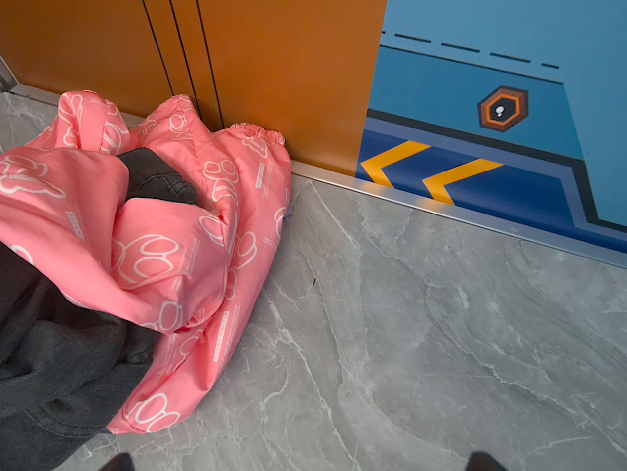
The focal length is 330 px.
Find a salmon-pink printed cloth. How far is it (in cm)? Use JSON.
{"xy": [159, 262], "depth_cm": 22.8}
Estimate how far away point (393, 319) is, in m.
0.347
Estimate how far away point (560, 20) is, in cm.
26.9
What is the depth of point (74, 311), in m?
0.204
